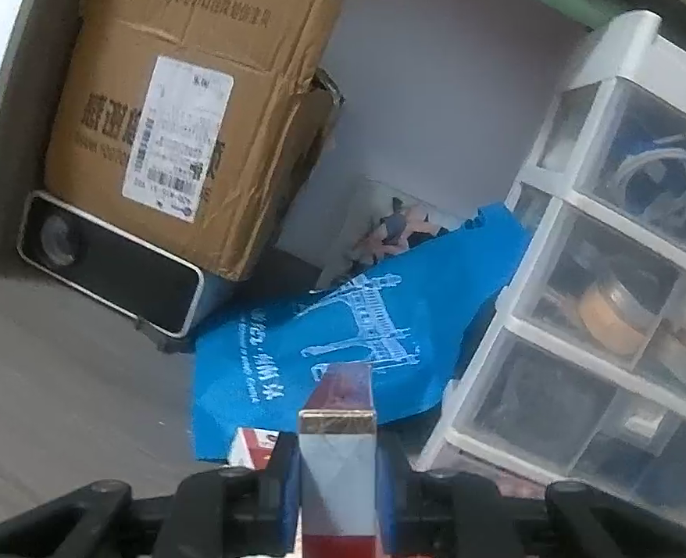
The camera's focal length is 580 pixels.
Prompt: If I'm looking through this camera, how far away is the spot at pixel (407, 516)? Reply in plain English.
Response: Maybe 9.0 cm.

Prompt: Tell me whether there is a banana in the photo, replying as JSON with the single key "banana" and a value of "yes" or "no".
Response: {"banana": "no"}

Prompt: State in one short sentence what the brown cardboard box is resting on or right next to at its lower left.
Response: The brown cardboard box is next to a device with a black front panel and a round lens.

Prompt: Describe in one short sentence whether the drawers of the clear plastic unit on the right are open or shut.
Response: The drawers are shut.

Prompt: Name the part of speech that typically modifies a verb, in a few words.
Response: An adverb

